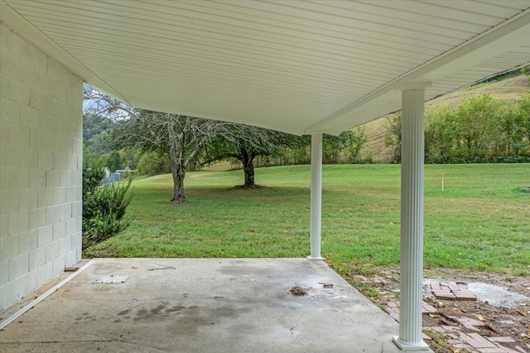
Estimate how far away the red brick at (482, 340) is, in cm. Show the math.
Edge pixels: (467, 334), (497, 346)
Actual span: about 29.0 cm
Span in the image = sqrt((497 - 467)^2 + (346 - 334)^2) = 32 px
Focal length: about 390 px
Distance from the camera = focal length * actual span / span in the image = 390 * 29.0 / 32 = 353.4 cm
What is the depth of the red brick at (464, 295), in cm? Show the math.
Edge pixels: (453, 294), (475, 295)
Actual span: about 26.5 cm
Span in the image = sqrt((475 - 453)^2 + (295 - 294)^2) = 22 px
Distance from the camera = focal length * actual span / span in the image = 390 * 26.5 / 22 = 469.8 cm
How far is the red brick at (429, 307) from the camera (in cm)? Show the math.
Edge pixels: (422, 310), (438, 311)
Actual span: about 17.8 cm
Span in the image = sqrt((438 - 422)^2 + (311 - 310)^2) = 16 px
Distance from the camera = focal length * actual span / span in the image = 390 * 17.8 / 16 = 433.9 cm
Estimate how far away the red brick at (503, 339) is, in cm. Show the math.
Edge pixels: (488, 339), (513, 339)
Actual span: about 23.5 cm
Span in the image = 513 - 488 = 25 px
Distance from the camera = focal length * actual span / span in the image = 390 * 23.5 / 25 = 366.6 cm
